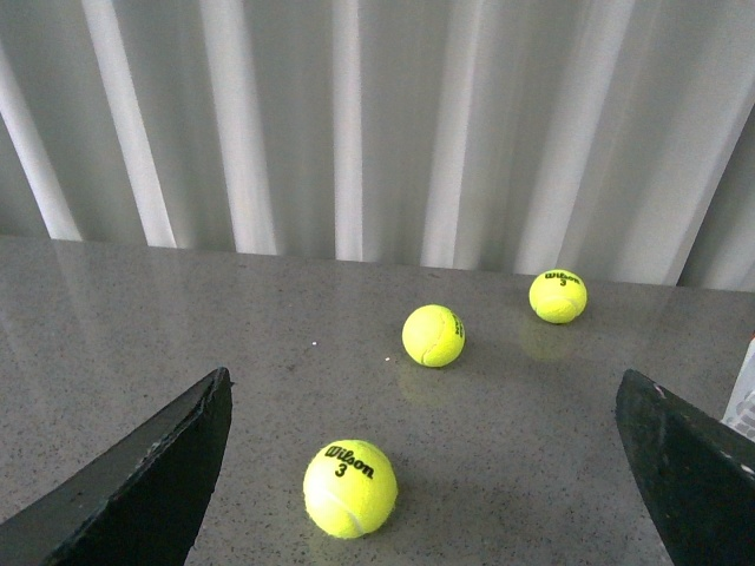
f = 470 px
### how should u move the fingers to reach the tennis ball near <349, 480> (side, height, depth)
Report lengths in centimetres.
2.8 cm to the left, 20.8 cm down, 13.8 cm forward

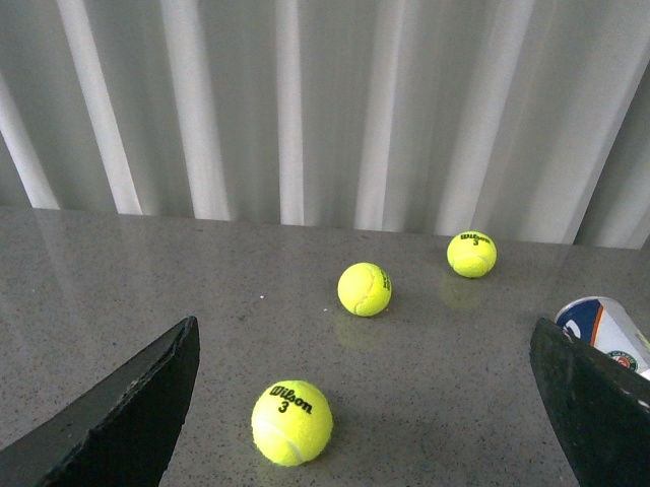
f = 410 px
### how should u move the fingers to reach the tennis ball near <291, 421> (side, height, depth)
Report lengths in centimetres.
3.5 cm to the left, 20.9 cm down, 13.2 cm forward

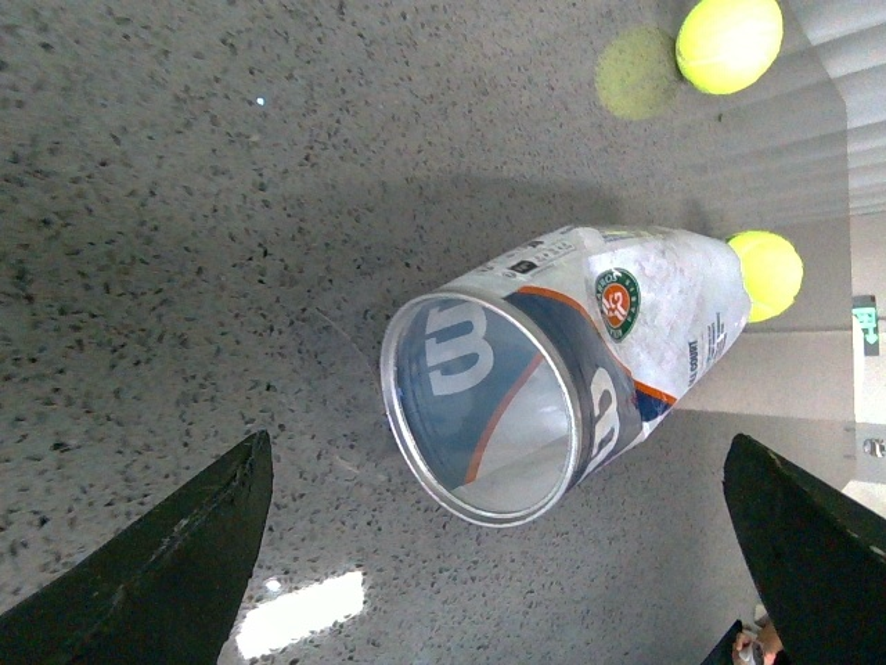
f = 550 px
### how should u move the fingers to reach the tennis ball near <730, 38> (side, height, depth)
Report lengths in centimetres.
17.8 cm to the right, 6.2 cm up, 32.7 cm forward

